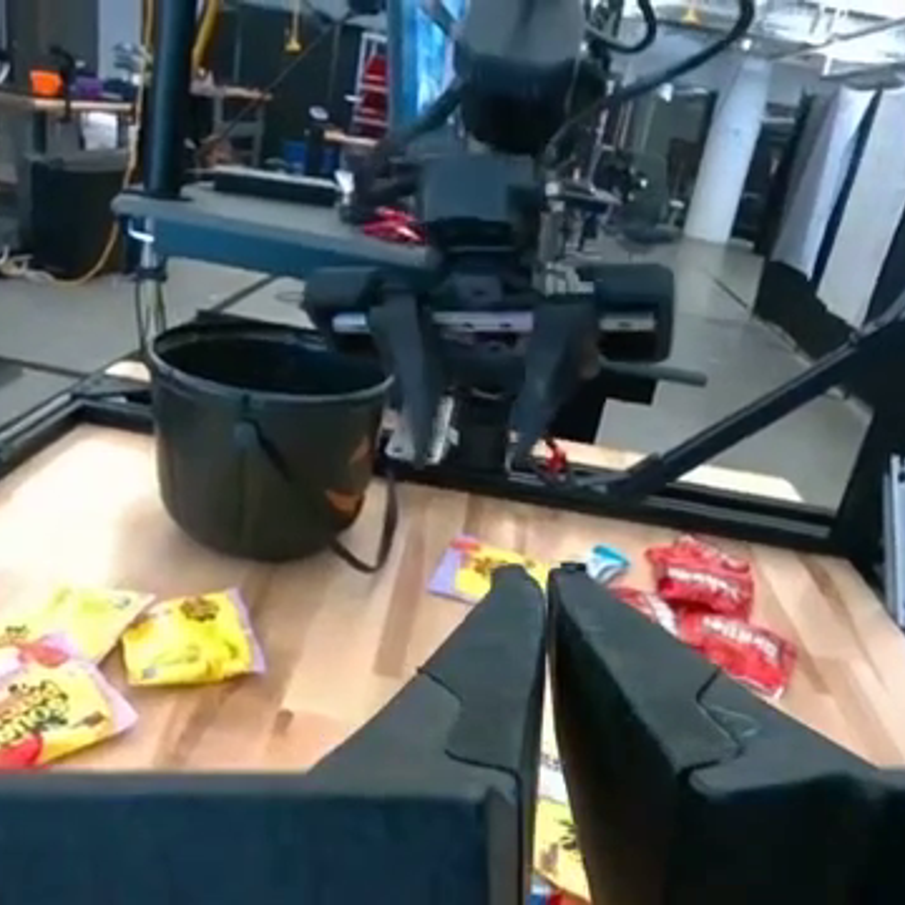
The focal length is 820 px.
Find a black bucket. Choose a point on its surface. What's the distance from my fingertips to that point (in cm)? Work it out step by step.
Where the fingertips would meet: at (547, 603), depth ≈ 11.0 cm
Black bucket: at (267, 436), depth ≈ 51.9 cm
Forward = object depth − fingertip depth = 51.9 − 11.0 = 40.9 cm
Right of the fingertips ≈ -14.0 cm
Down from the fingertips ≈ -3.4 cm
Straight-line distance = √(forward² + right² + down²) = √(40.9² + (-14.0)² + (-3.4)²) = 43.4 cm
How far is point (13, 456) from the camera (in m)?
0.64
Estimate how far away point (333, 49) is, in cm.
546.1
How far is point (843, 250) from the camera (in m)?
4.42
